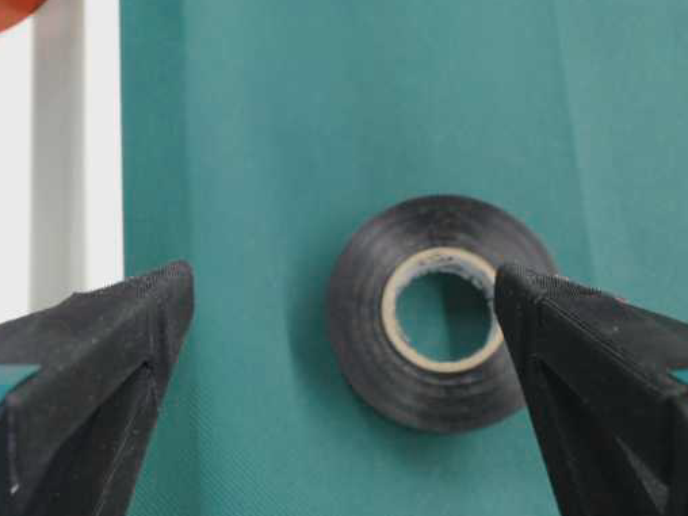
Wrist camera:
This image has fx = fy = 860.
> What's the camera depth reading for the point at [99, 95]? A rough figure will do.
0.25 m, roughly.
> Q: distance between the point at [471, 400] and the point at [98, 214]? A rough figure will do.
My estimate is 0.12 m.
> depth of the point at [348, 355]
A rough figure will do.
About 0.25 m.
